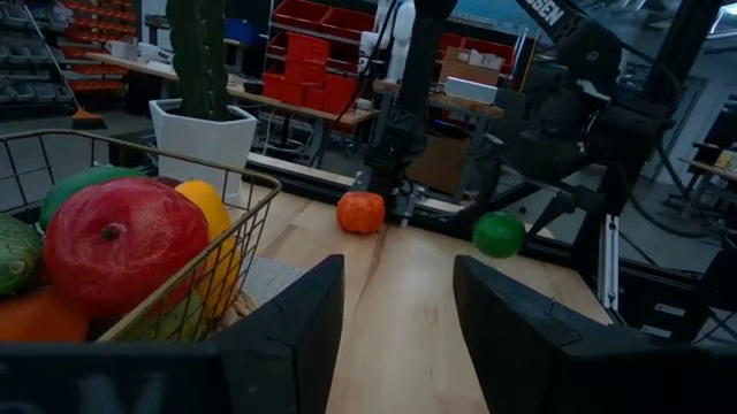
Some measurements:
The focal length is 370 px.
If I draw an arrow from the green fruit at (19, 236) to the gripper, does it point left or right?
right
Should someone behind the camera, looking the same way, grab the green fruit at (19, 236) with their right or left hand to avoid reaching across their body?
left
